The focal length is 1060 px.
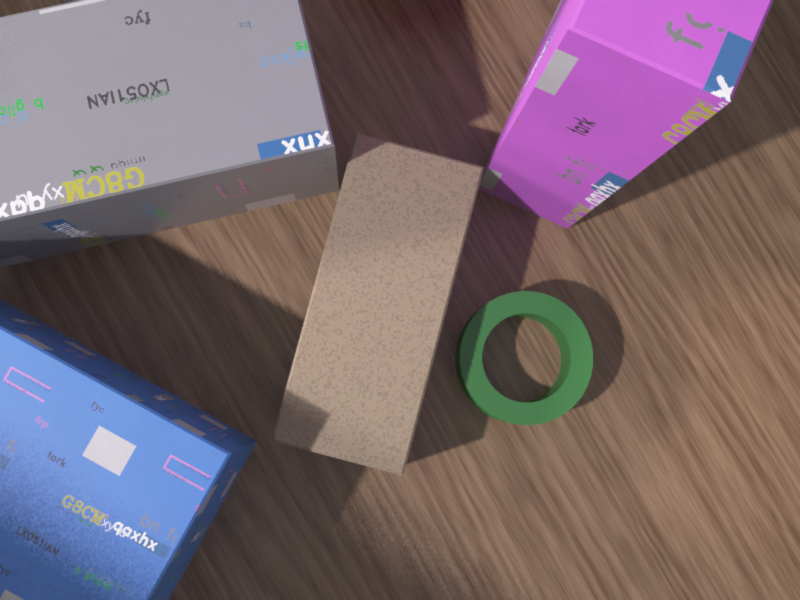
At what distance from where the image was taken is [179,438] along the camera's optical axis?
313mm

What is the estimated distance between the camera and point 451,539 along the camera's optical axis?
0.393 meters

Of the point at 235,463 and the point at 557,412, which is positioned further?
the point at 557,412

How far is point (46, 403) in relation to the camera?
31.2 cm

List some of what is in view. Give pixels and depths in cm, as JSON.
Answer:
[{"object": "box", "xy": [378, 304], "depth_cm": 35.7}]

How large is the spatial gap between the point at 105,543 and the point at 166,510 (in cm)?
2.0

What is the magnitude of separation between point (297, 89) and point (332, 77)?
8.0 cm

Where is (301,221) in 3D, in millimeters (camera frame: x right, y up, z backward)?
(-37, 30, -401)

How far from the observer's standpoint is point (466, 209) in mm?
361

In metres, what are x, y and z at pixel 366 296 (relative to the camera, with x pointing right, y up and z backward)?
(-0.011, 0.001, -0.357)

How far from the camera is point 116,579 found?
0.309 metres

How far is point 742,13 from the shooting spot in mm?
227

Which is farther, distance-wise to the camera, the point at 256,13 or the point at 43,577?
the point at 256,13

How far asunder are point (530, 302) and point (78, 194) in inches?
6.28

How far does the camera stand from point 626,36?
226mm

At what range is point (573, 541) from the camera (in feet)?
1.294

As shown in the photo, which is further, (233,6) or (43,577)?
(233,6)
